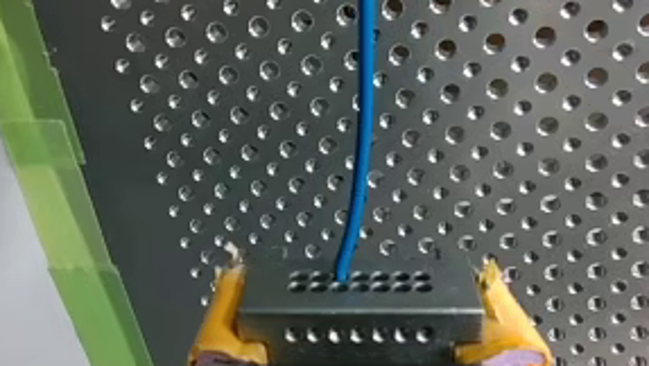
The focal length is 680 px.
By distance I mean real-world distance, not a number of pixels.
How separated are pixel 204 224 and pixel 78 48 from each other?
4.20 inches

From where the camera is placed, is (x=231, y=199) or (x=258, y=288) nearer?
(x=258, y=288)

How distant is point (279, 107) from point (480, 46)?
0.097 metres

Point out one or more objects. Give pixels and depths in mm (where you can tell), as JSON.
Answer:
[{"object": "dark connector", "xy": [362, 321], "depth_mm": 112}, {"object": "blue cable", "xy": [365, 89]}]

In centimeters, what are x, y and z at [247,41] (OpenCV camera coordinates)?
(-3.4, -6.3, 30.7)

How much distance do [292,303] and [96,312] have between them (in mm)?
331

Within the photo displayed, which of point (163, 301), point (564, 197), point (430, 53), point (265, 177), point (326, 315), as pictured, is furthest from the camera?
point (163, 301)

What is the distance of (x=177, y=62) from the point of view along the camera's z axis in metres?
0.319

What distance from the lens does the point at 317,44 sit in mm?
301

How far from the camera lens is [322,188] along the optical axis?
337 mm

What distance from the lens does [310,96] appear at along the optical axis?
314mm

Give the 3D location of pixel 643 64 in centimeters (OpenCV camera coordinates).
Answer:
(13.1, -4.9, 27.8)

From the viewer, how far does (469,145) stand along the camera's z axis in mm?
310

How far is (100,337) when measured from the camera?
1.387 feet

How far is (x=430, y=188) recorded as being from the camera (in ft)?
1.065

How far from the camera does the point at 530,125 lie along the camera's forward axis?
0.982 ft

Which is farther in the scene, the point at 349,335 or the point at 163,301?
the point at 163,301

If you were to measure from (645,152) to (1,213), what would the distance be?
0.338 meters
